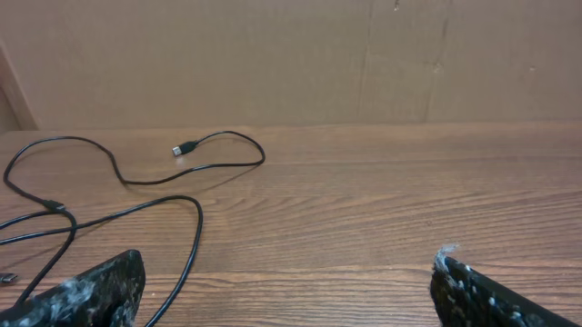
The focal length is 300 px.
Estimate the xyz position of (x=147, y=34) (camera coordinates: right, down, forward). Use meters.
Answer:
(-0.258, -0.232, 0.525)

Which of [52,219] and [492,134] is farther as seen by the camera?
[492,134]

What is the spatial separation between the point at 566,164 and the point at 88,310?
25.12 inches

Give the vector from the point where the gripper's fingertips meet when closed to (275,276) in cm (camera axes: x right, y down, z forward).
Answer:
(-1.6, 7.7, 19.6)

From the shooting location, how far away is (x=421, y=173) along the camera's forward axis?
45.4 centimetres

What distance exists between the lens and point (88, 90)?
570 millimetres

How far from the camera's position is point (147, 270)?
297 mm

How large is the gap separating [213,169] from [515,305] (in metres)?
0.44

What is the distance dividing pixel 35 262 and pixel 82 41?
40.5 cm

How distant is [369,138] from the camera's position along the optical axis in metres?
0.56

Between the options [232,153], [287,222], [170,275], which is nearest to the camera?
[170,275]

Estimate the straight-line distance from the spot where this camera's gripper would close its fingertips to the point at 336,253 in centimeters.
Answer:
23.4

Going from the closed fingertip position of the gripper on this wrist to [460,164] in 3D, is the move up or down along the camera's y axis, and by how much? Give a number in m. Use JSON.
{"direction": "up", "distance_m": 0.033}

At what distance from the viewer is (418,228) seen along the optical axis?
1.143 ft

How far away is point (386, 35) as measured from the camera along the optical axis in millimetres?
542

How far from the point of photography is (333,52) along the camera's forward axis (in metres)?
0.55

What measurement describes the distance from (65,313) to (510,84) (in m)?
0.75

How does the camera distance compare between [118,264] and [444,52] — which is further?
[444,52]

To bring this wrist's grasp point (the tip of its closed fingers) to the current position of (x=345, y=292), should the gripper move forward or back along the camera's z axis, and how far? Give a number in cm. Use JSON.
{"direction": "forward", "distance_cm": 18.0}

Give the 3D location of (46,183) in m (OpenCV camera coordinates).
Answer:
(-0.364, 0.029, 0.434)

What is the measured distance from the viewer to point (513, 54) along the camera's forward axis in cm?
56.9

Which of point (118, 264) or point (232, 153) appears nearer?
point (118, 264)

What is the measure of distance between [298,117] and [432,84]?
277mm

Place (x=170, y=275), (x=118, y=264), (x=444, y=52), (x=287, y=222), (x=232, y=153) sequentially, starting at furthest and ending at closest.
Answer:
(x=444, y=52) > (x=232, y=153) > (x=287, y=222) > (x=170, y=275) > (x=118, y=264)

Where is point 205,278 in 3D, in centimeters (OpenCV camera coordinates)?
(-8.4, 11.2, 28.9)

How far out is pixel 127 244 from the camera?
327 millimetres

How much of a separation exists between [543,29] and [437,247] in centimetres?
51.6
